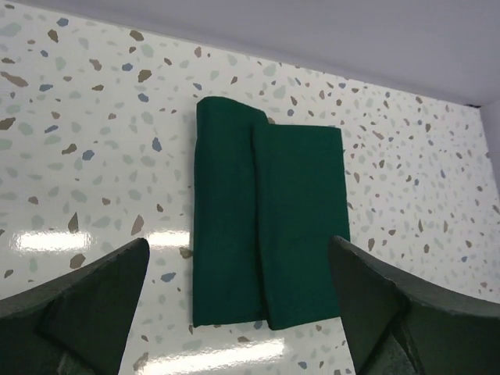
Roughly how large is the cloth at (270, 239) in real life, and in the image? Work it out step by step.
Actual size ≈ 28.5 cm
Endpoints: (269, 326), (273, 125)
Size in pixels = sqrt((273 - 269)^2 + (326 - 125)^2) = 201 px
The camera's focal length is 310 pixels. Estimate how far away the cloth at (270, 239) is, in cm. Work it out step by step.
Distance = focal length * actual size / size in pixels = 310 * 28.5 / 201 = 44.0 cm
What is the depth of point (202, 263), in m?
0.40
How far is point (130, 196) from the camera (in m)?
0.40
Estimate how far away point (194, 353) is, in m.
0.39
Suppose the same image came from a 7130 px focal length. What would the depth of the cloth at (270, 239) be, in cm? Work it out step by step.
Distance = focal length * actual size / size in pixels = 7130 * 28.5 / 201 = 1011.0 cm
